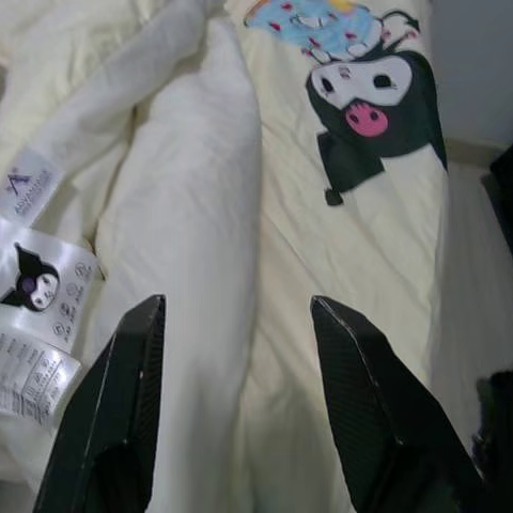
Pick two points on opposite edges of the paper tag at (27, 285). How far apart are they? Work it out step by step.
Actual size ≈ 5.6 cm
Edges: (12, 325), (48, 235)
Size in the image = √((48 − 12)² + (325 − 235)²) = 97 px
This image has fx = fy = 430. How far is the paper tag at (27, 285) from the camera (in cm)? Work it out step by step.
Distance from the camera = focal length × actual size ÷ size in the image = 430 × 5.6 ÷ 97 = 24.8 cm
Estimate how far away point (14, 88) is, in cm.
29.2
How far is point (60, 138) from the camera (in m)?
0.28
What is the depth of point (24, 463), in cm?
26.9
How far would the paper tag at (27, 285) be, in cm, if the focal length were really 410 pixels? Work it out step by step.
Distance from the camera = focal length × actual size ÷ size in the image = 410 × 5.6 ÷ 97 = 23.7 cm
